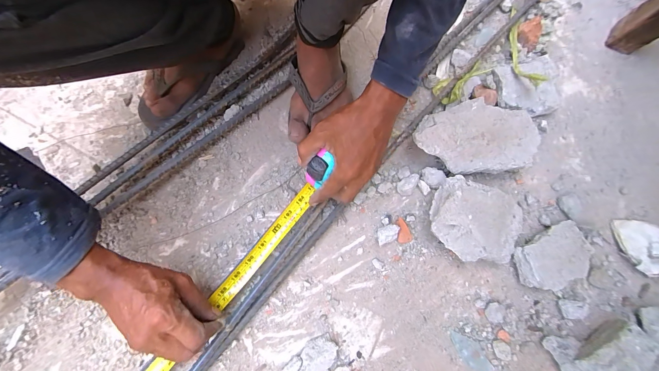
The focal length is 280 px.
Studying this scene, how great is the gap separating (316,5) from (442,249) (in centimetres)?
33.4

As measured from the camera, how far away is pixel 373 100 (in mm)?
287

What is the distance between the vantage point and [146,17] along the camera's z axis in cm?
29.8

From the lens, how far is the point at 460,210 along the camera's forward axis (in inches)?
13.82

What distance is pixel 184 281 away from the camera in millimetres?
321

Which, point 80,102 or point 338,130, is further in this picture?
point 80,102

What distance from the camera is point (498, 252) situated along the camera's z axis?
1.154ft

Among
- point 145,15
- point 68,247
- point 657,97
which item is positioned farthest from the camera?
point 657,97

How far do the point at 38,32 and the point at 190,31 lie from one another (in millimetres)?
168

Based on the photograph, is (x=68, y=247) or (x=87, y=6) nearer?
(x=87, y=6)

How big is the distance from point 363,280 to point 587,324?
0.287 meters

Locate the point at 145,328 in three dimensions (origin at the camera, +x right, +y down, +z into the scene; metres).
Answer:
(-0.177, 0.137, 0.269)

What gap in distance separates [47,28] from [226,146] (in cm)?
24.6

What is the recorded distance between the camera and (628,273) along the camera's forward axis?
37.4 centimetres

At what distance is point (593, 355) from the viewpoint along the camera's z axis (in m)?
0.310

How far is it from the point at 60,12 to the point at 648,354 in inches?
25.83

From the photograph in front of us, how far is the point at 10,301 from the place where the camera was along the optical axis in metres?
0.383

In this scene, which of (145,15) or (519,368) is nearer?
(145,15)

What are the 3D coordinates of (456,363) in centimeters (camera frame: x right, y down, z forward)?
(15.5, 21.7, 34.2)

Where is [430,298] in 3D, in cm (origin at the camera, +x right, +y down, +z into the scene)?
(13.3, 14.9, 36.8)

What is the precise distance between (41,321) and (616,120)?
90.1 cm

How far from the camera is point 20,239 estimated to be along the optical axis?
249mm

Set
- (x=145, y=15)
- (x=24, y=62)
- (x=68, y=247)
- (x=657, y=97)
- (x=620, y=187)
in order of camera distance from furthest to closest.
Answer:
(x=657, y=97) → (x=620, y=187) → (x=145, y=15) → (x=68, y=247) → (x=24, y=62)
